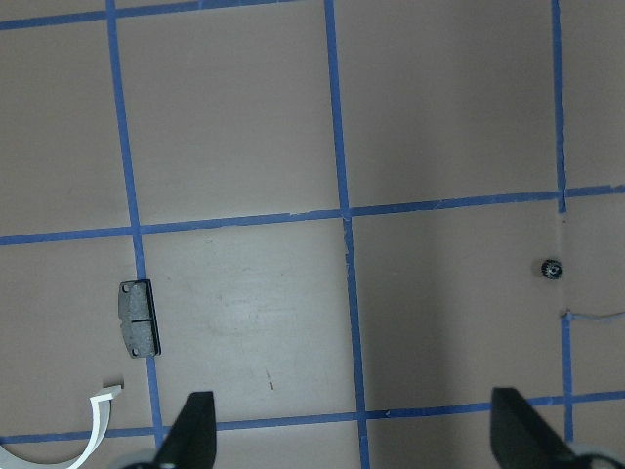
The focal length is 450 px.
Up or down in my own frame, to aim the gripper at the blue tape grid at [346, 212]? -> up
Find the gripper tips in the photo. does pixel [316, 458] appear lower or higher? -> lower
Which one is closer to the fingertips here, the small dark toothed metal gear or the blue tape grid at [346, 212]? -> blue tape grid
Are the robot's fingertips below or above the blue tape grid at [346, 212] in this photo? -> below
